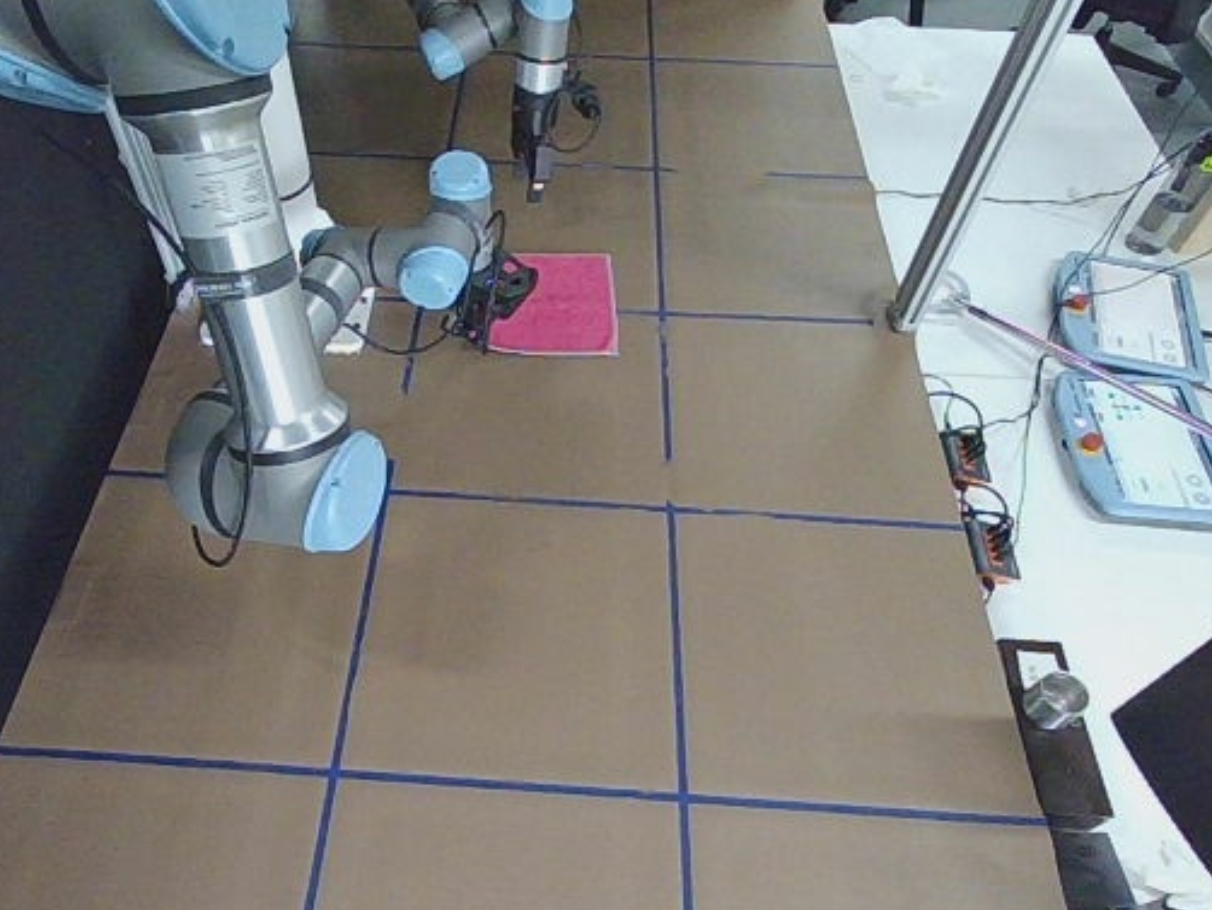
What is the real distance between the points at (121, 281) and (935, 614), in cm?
132.8
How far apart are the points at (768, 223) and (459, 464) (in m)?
0.779
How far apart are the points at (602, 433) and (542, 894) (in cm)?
65.3
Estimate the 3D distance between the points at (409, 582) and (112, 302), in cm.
71.3
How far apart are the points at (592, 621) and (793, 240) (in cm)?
86.5
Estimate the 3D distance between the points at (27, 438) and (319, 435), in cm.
64.6
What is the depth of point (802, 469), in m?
1.282
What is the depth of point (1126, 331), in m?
1.884
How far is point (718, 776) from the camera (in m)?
1.023
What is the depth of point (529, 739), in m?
1.047
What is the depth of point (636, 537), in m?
1.218
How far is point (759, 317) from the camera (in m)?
1.463
